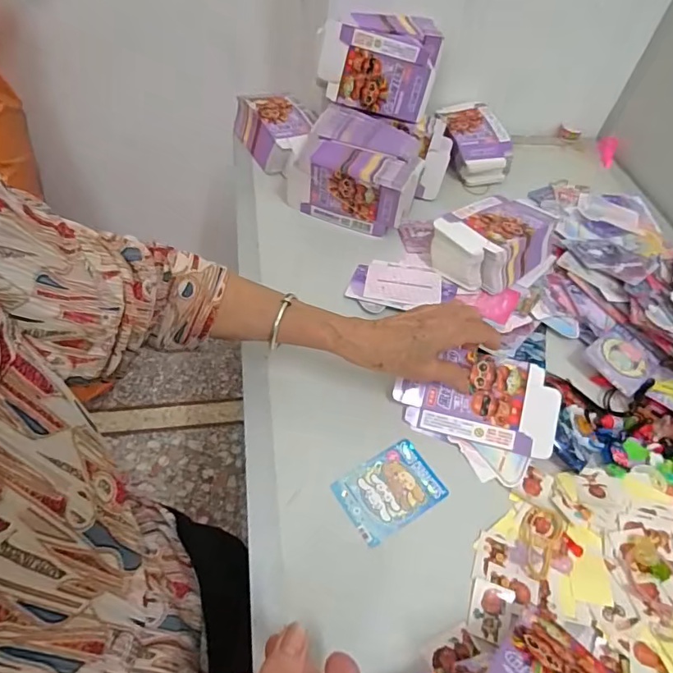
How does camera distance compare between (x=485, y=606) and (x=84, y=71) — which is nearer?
(x=485, y=606)

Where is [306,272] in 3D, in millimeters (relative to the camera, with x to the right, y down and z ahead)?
(-37, -80, 604)

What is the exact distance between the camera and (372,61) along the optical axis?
1.964ft

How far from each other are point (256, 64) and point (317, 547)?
0.859 metres

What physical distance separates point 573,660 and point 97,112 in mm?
1067

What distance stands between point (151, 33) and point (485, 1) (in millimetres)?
592

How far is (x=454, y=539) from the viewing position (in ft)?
1.312

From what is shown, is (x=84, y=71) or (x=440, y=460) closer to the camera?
(x=440, y=460)

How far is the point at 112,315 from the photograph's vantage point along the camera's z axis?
31.0cm

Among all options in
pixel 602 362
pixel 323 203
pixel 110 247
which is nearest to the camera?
pixel 110 247

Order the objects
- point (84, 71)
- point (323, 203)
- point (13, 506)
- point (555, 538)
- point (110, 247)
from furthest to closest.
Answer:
point (84, 71), point (323, 203), point (555, 538), point (110, 247), point (13, 506)

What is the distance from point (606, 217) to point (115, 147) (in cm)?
88.2

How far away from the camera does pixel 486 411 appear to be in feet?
1.494

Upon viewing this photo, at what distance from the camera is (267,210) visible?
624 millimetres

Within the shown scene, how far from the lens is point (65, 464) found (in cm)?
25.2

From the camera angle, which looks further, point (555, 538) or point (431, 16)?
point (431, 16)

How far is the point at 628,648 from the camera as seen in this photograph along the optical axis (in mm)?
353

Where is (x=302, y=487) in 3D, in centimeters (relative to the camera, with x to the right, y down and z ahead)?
(-2.9, 12.9, 41.4)

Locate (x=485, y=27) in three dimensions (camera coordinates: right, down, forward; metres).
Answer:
(0.201, -0.416, 0.657)

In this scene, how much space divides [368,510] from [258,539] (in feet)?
0.309

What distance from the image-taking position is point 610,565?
1.288 feet

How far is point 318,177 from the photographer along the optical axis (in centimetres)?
58.4

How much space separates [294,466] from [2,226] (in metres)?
0.288
